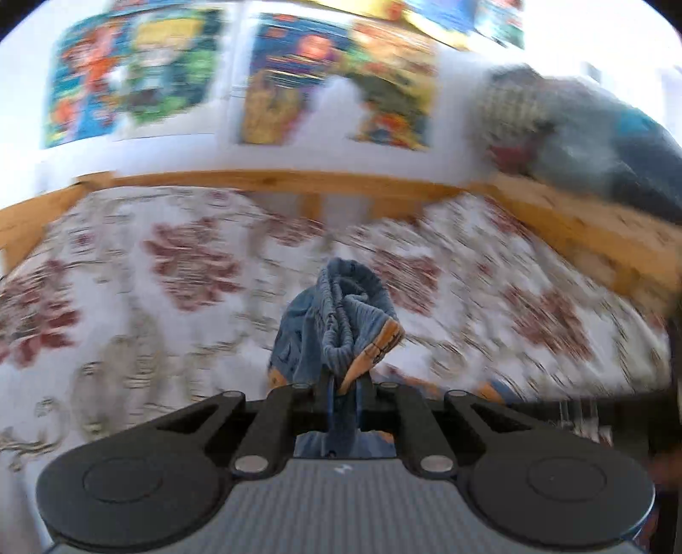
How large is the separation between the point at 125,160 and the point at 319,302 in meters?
0.755

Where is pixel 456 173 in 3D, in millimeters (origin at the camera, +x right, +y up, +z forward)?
(349, 381, 891)

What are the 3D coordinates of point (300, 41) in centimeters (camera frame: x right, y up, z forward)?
(-11.0, 64.0, 60.3)

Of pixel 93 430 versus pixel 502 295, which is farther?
pixel 502 295

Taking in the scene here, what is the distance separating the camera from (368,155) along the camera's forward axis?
2.601 feet

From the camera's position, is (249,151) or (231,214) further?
(249,151)

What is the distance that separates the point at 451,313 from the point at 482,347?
0.101 m

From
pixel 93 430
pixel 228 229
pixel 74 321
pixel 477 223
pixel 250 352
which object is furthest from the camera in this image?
pixel 477 223

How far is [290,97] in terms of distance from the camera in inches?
26.23

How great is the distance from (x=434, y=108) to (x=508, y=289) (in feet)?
1.917

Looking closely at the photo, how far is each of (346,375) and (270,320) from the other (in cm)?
33.6

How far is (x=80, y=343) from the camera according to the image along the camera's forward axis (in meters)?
0.215

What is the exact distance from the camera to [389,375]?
14.44 inches

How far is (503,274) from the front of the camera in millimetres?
576

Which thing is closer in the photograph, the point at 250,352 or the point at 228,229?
the point at 250,352

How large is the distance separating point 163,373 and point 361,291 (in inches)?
9.84

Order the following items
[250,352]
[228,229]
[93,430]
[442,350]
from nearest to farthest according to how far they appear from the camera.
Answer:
[93,430]
[250,352]
[442,350]
[228,229]

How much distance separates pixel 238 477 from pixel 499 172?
103.1 centimetres

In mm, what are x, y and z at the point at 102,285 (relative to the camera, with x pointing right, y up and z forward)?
(-286, 13, 295)

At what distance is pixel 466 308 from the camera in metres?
0.530

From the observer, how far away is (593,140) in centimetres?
47.1

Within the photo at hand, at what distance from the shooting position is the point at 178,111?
1.933 ft

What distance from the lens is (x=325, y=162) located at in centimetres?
76.6
